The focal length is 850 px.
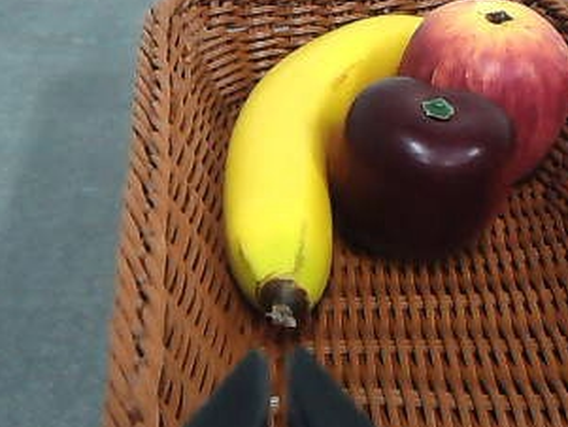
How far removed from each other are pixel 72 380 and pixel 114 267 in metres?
0.06

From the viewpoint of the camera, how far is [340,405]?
0.10m

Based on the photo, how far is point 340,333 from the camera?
0.924 ft

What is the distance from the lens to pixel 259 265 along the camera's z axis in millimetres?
258

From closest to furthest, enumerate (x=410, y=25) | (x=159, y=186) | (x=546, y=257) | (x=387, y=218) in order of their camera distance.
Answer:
1. (x=159, y=186)
2. (x=387, y=218)
3. (x=546, y=257)
4. (x=410, y=25)

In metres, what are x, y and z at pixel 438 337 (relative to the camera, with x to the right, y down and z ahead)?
(0.050, 0.040, 0.282)

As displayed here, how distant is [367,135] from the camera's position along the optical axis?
28.5cm

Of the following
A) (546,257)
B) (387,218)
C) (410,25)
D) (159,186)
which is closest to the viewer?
(159,186)

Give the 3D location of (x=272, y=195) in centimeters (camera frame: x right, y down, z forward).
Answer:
(-0.4, -0.6, 27.7)

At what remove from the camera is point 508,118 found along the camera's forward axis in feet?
0.96

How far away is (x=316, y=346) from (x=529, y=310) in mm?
75

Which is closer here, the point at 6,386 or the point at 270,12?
the point at 6,386

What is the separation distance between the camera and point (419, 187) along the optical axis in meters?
0.28

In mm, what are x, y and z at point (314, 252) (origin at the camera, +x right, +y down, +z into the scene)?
(9, 12, 265)

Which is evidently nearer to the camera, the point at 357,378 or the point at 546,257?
the point at 357,378

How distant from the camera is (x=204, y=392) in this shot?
23.3 centimetres

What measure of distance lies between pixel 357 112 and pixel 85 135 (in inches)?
6.30

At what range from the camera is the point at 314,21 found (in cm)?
39.2

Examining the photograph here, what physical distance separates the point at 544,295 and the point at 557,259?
2.2 cm

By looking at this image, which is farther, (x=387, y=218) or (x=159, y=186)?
(x=387, y=218)

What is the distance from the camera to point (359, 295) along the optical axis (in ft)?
0.97

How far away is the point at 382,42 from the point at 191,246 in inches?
5.67

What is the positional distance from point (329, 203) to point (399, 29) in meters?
0.11
